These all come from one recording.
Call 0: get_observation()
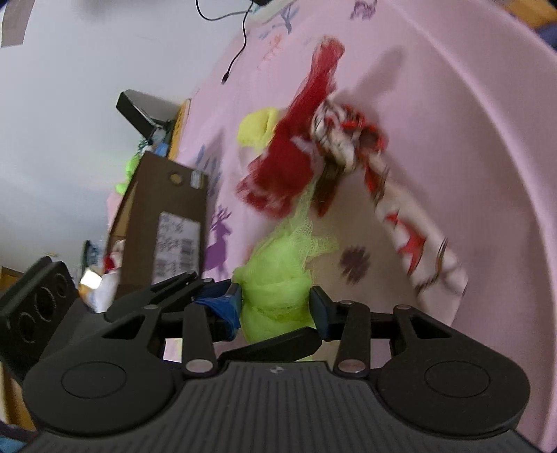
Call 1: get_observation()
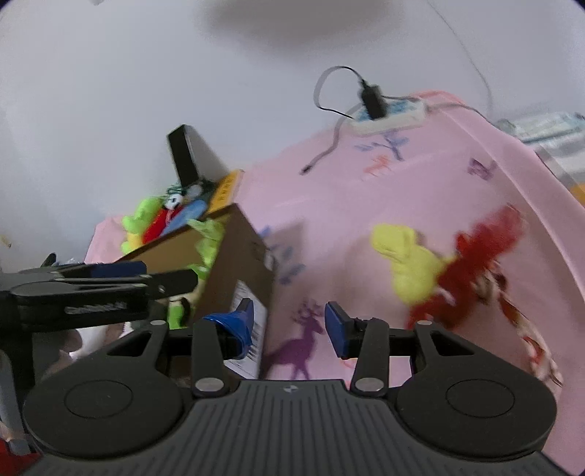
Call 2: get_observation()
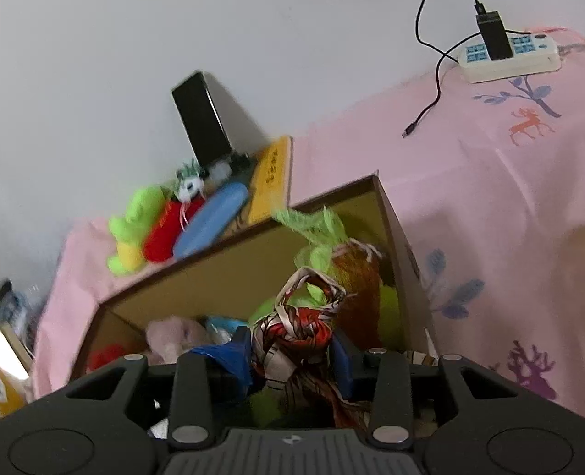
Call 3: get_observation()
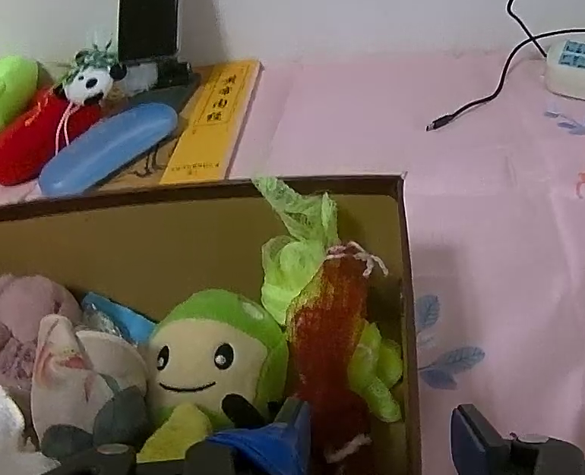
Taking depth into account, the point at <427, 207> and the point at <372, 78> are 22.3cm apart.
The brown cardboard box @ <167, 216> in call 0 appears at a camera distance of 31.6cm.
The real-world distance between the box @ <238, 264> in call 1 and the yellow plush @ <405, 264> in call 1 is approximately 17.4cm.
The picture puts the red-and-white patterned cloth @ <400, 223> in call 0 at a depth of 13.0cm.
